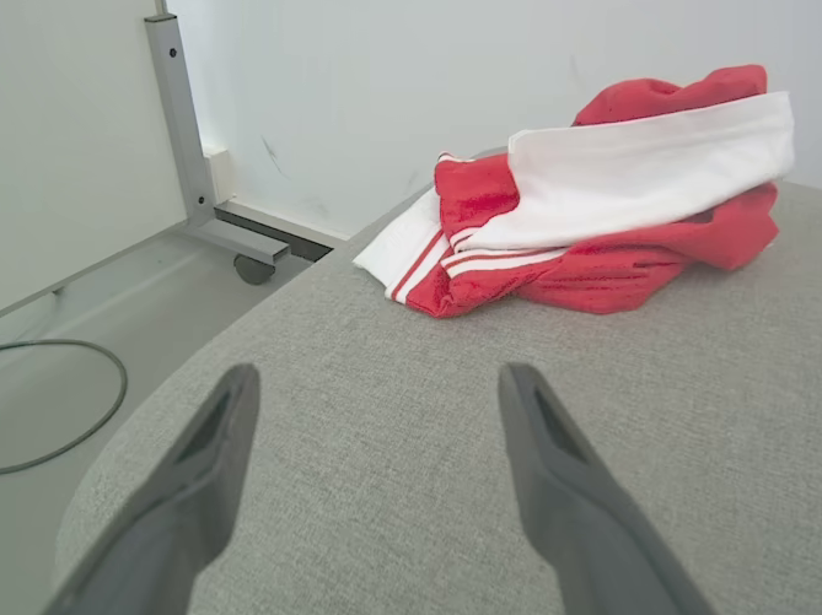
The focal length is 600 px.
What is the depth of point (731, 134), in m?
0.289
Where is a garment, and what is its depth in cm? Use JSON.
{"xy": [569, 221], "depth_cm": 31.5}
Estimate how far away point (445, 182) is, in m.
0.359
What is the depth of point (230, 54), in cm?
91.1
